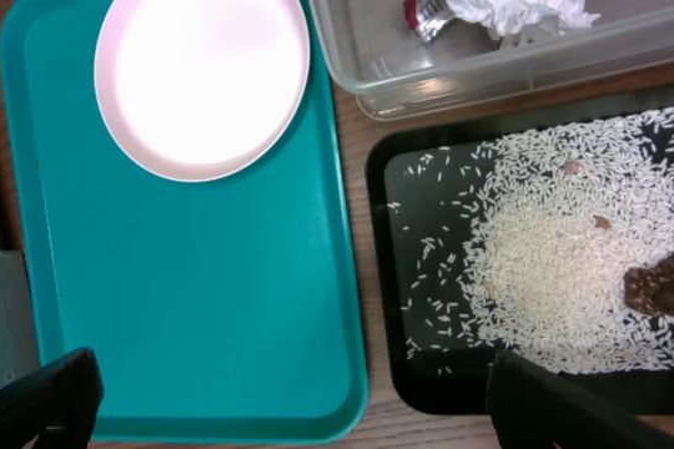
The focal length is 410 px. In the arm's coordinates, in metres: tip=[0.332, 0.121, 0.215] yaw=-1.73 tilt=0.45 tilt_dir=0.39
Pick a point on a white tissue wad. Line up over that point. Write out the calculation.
White tissue wad: at (522, 20)
Where the gripper would land: (363, 255)
Gap right in the image ≈ 0.090 m
Gap up in the image ≈ 0.143 m
Image right, in the arm's axes = (cos(yaw), sin(yaw)) = (cos(-1.73), sin(-1.73)) = (-0.159, -0.987)
Image up, in the arm's axes = (-sin(yaw), cos(yaw)) = (0.987, -0.159)
Move = gap right × image right + gap up × image up = 0.090 × (-0.159, -0.987) + 0.143 × (0.987, -0.159) = (0.127, -0.112) m
New position = tip + move = (0.332, 0.121) + (0.127, -0.112) = (0.459, 0.009) m
Length of the move = √(0.127² + (-0.112)²) = 0.169 m
Lined up before the move (within 0.02 m)? 0.169 ≥ 0.02, so no
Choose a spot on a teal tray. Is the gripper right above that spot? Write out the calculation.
Teal tray: at (194, 280)
Where the gripper would land: (363, 255)
Gap right in the image ≈ -0.144 m
Gap up in the image ≈ -0.027 m
Image right, in the arm's axes = (cos(yaw), sin(yaw)) = (cos(-1.73), sin(-1.73)) = (-0.159, -0.987)
Image up, in the arm's axes = (-sin(yaw), cos(yaw)) = (0.987, -0.159)
Move = gap right × image right + gap up × image up = -0.144 × (-0.159, -0.987) + (-0.027) × (0.987, -0.159) = (-0.004, 0.146) m
New position = tip + move = (0.332, 0.121) + (-0.004, 0.146) = (0.328, 0.267) m
Length of the move = √((-0.004)² + 0.146²) = 0.146 m
Lined up (within 0.02 m)? 0.146 ≥ 0.02, so no
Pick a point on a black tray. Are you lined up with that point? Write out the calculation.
Black tray: at (649, 392)
Where the gripper would land: (363, 255)
Gap right in the image ≈ 0.186 m
Gap up in the image ≈ -0.081 m
Image right, in the arm's axes = (cos(yaw), sin(yaw)) = (cos(-1.73), sin(-1.73)) = (-0.159, -0.987)
Image up, in the arm's axes = (-sin(yaw), cos(yaw)) = (0.987, -0.159)
Move = gap right × image right + gap up × image up = 0.186 × (-0.159, -0.987) + (-0.081) × (0.987, -0.159) = (-0.110, -0.171) m
New position = tip + move = (0.332, 0.121) + (-0.110, -0.171) = (0.222, -0.050) m
Length of the move = √((-0.110)² + (-0.171)²) = 0.203 m
Lined up (within 0.02 m)? 0.203 ≥ 0.02, so no
